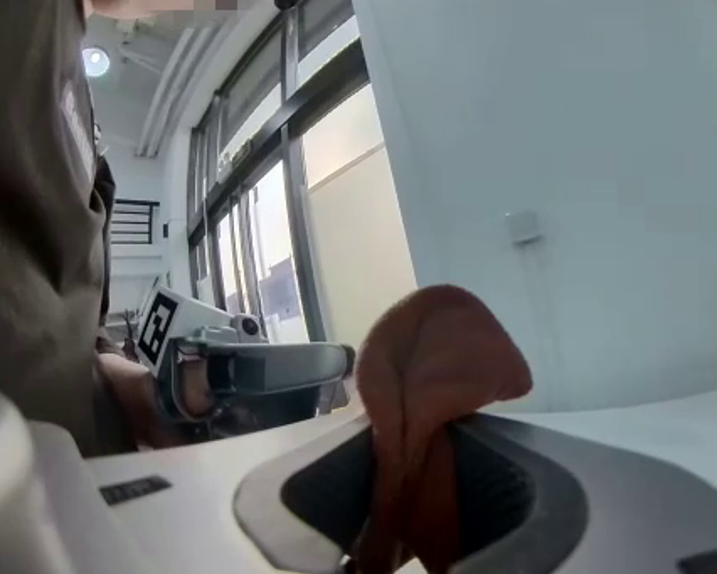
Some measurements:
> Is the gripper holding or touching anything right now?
Yes, it seems to be holding a reddish-brown cloth.
> Next: the rust-brown crumpled cloth seen at (438,359) or point (433,236), which is closer to the camera?
rust-brown crumpled cloth seen at (438,359)
> Looking at this photo, what's the depth of point (386,177)? In cm, please.
121.7
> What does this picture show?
A close, tilted wrist-camera view of a reddish-brown cloth at the gripper, with a person in dark clothing beside a handheld device with a black-and-white marker on the left, and tall windows and a pale wall behind.
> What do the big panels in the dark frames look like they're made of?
They look like glass.
